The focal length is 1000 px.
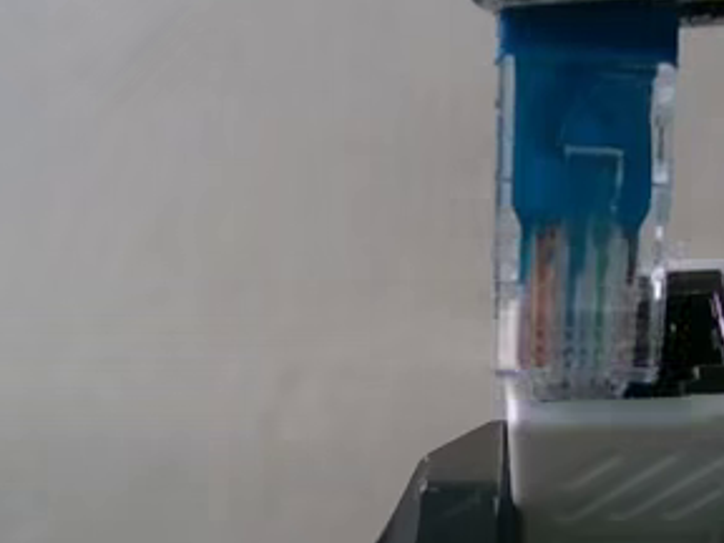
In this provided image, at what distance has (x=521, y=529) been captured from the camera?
0.250 ft

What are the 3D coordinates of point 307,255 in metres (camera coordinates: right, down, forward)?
(-0.007, -0.002, 0.132)

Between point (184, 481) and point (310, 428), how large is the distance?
0.049 feet

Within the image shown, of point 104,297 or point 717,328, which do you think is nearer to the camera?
point 717,328

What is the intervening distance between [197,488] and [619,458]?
56 mm

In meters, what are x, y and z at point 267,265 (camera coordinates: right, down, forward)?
(-0.012, -0.001, 0.131)

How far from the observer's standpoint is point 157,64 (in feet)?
0.513

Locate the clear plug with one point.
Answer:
(581, 250)

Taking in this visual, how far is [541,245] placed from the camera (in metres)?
0.072

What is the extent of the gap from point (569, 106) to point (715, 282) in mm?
22

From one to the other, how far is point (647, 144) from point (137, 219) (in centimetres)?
8.4

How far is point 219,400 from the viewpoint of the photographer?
11.9 cm

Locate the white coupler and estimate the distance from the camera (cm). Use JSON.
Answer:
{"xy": [644, 471], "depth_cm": 7.2}

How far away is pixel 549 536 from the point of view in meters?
0.076

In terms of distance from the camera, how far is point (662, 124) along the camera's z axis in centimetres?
7.1

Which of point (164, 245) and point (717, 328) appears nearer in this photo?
point (717, 328)

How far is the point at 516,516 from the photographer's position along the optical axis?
76mm

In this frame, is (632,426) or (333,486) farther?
(333,486)

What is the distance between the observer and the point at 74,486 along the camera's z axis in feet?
0.374
